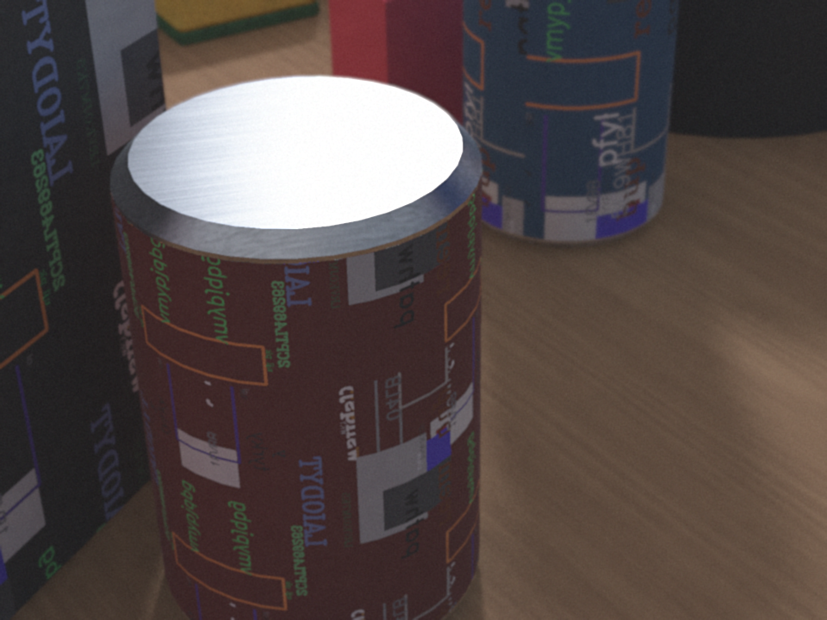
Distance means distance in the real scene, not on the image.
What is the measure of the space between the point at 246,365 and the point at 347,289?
0.025 m

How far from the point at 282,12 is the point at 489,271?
21.9 centimetres

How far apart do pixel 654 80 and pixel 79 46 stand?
0.653ft

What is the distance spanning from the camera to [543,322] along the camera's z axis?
445mm

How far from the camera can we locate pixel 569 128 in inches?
17.87

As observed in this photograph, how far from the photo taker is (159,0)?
2.058 ft

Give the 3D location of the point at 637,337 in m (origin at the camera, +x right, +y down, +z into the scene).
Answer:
(0.065, 0.008, 0.438)

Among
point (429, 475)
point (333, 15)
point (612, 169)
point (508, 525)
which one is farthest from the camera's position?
point (333, 15)

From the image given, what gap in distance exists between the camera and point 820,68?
531 mm

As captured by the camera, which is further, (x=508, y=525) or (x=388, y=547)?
(x=508, y=525)

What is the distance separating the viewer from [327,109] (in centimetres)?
31.4

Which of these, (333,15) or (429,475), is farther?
(333,15)

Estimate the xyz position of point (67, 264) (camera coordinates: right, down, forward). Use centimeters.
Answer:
(-7.6, -1.0, 33.3)

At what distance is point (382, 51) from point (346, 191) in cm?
23.0

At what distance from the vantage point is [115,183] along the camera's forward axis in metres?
0.294

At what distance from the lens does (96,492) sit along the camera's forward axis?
1.195ft

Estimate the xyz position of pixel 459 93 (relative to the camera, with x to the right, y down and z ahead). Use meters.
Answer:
(0.016, -0.075, 0.524)

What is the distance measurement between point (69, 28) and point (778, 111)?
0.301m

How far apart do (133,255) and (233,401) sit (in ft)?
0.112

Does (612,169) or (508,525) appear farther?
(612,169)

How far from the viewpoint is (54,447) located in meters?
0.345

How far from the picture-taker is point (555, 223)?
0.472m

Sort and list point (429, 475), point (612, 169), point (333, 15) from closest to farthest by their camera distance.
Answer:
point (429, 475), point (612, 169), point (333, 15)
